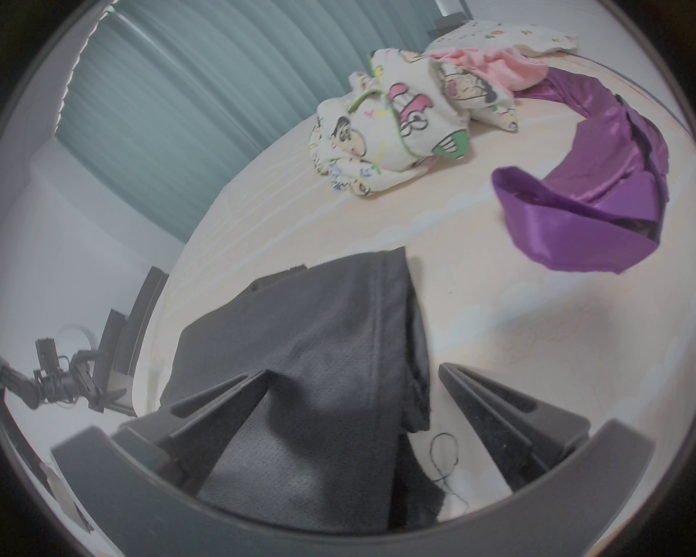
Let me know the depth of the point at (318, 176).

Approx. 0.256 metres

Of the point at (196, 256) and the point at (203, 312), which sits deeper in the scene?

The point at (196, 256)

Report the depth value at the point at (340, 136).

Approx. 0.156 metres

